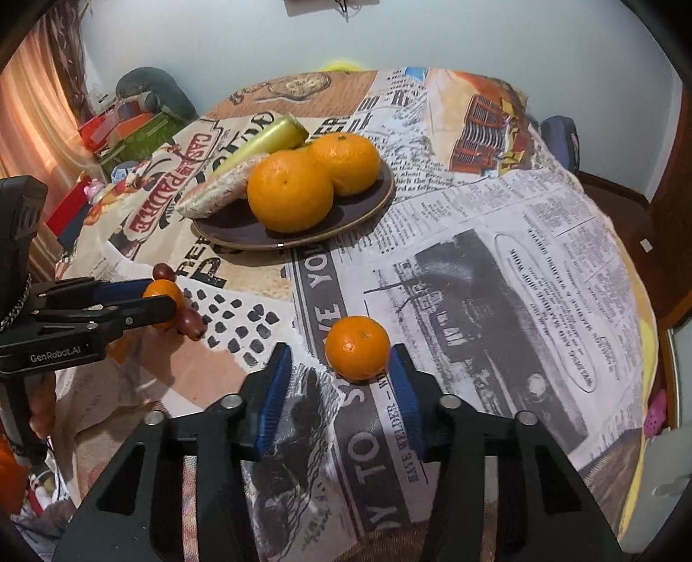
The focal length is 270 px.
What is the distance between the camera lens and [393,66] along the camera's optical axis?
89.2 cm

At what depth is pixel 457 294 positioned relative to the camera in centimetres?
16.1

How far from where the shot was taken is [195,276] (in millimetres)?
208

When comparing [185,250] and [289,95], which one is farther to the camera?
[289,95]

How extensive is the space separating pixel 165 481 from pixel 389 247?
0.190 metres

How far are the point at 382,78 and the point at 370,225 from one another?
43.1cm

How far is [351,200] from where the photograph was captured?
0.225 metres

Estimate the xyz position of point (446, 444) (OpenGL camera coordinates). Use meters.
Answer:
(0.031, -0.046, -0.063)

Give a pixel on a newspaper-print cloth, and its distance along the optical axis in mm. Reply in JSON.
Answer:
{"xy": [497, 242], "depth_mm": 175}

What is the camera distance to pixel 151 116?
100.8 centimetres

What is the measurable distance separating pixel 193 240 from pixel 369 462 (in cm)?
24.7

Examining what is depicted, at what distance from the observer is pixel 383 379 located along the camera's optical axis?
0.140m

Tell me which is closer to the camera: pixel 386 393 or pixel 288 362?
pixel 288 362

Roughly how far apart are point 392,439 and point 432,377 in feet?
0.172

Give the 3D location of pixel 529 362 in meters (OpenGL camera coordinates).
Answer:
(0.113, -0.045, -0.124)

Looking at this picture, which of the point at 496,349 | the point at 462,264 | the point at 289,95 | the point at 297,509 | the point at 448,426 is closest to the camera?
the point at 448,426

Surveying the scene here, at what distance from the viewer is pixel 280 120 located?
226 mm

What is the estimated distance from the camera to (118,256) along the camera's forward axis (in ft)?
0.814
